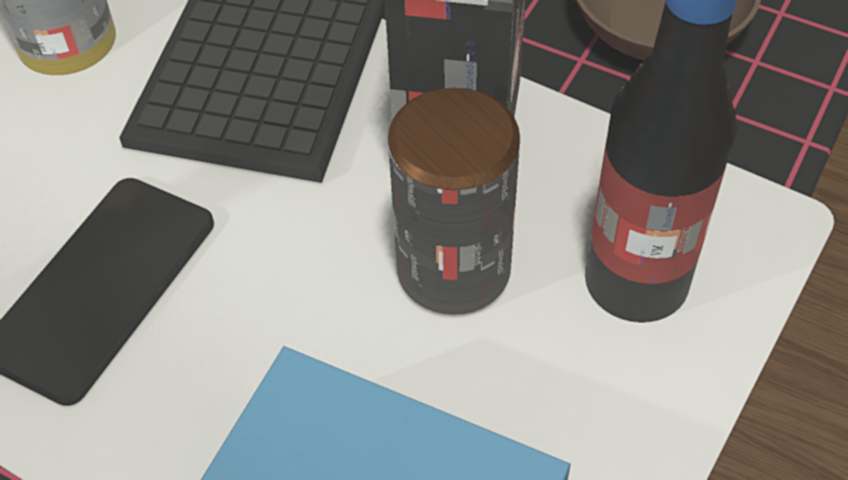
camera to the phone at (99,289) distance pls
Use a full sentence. The distance from the camera to the phone at (99,289) comes out to 673 mm.
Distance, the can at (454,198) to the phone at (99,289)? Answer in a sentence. Between the can at (454,198) and the phone at (99,289), the distance is 226 mm.
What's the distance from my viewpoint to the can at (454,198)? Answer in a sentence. The z-distance from the camera to the can at (454,198) is 577 mm.
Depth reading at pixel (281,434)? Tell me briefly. The distance from the camera to pixel (281,434) is 552 mm.
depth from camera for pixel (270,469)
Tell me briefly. Pixel (270,469) sits 542 mm from the camera.
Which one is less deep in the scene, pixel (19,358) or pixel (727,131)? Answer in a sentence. In this photo, of pixel (19,358) and pixel (727,131), the one closer to the camera is pixel (727,131).
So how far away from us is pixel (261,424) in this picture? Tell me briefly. From the lens, pixel (261,424) is about 555 mm away.
